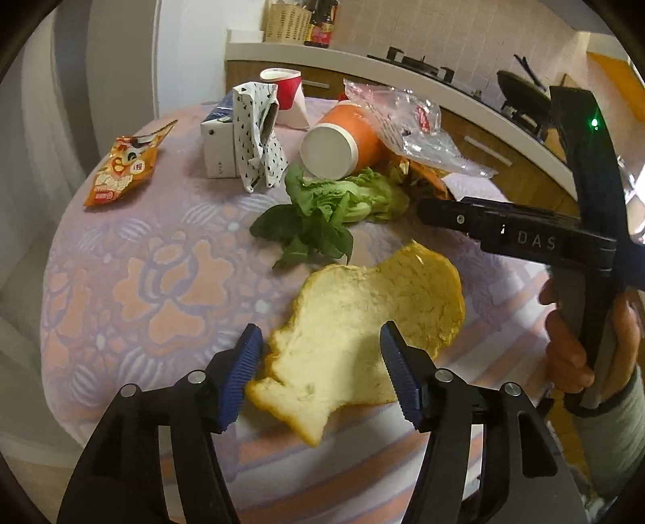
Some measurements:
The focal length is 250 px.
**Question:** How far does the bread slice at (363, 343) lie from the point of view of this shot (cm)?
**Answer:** approx. 12.0 cm

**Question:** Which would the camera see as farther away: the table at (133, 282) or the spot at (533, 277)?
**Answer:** the spot at (533, 277)

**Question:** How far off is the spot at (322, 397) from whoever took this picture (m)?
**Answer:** approx. 0.098 m

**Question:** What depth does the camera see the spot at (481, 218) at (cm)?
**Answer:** approx. 11.5 cm

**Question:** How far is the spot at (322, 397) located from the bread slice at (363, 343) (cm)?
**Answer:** approx. 3.5 cm

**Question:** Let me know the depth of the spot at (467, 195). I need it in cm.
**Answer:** approx. 27.0 cm

